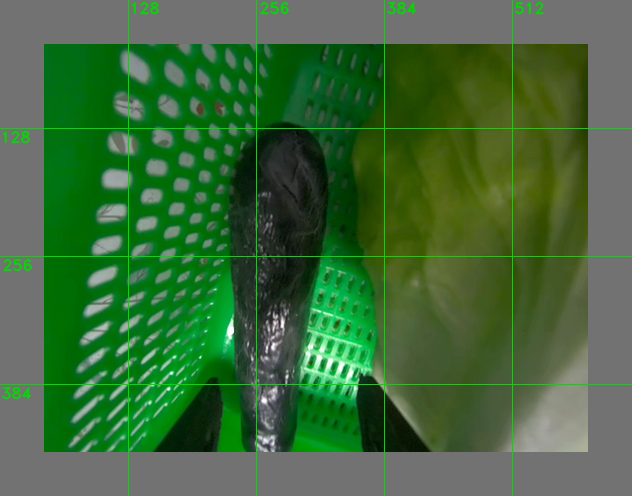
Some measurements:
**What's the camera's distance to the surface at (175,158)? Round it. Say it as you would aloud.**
eight centimetres

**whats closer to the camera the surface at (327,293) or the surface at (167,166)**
the surface at (167,166)

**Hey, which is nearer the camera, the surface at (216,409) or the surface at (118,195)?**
the surface at (118,195)

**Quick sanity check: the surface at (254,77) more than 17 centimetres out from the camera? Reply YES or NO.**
NO

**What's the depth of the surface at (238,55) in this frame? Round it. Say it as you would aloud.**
nine centimetres

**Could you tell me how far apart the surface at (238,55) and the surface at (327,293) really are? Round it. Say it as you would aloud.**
twelve centimetres

